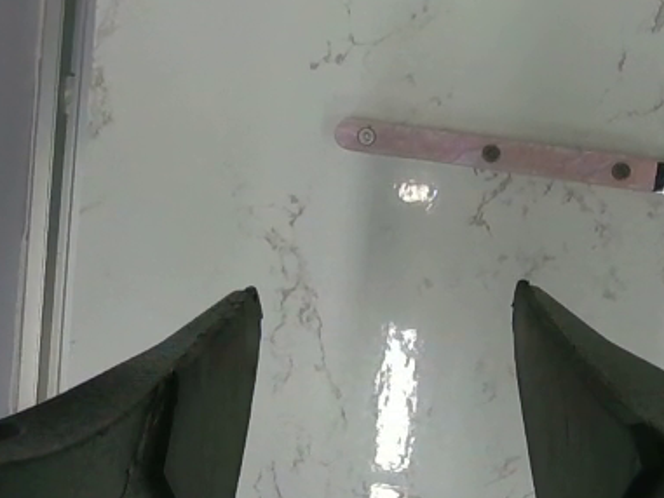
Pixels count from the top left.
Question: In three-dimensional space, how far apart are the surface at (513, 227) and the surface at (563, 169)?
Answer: 2.8 cm

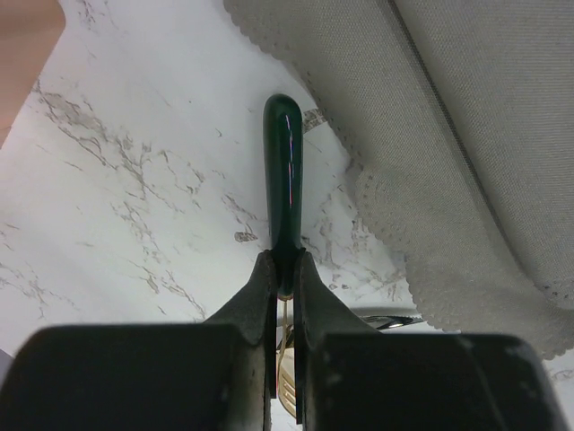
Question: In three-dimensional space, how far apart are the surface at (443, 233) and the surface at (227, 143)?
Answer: 8.2 cm

